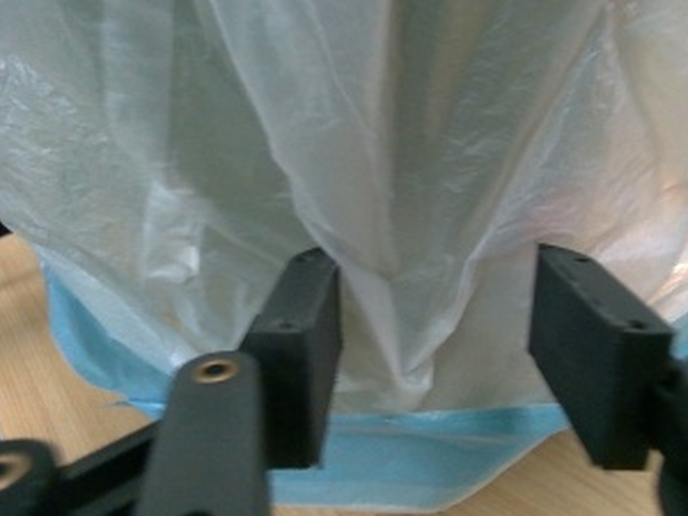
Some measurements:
<question>What's the distance from my viewpoint to the bag @ (413, 301)? No need to be exact.</question>
<answer>95 mm</answer>
<question>How much more depth does point (608, 498) have than point (487, 198)? No need to be exact.</question>
<answer>82 mm</answer>
<question>how far away is point (152, 65) from the camera in this shot
No need to be exact.</question>
<answer>85 mm</answer>
<question>At what distance from the camera does point (147, 225) appear? No need to be exact.</question>
<answer>100 mm</answer>
<question>how far away is point (161, 198) from the camera in this shot
No need to be exact.</question>
<answer>96 mm</answer>
<question>Point (212, 173) — depth? No need to be exact.</question>
<answer>93 mm</answer>
<question>is point (427, 324) further away than 70 mm from cam</question>
<answer>yes</answer>
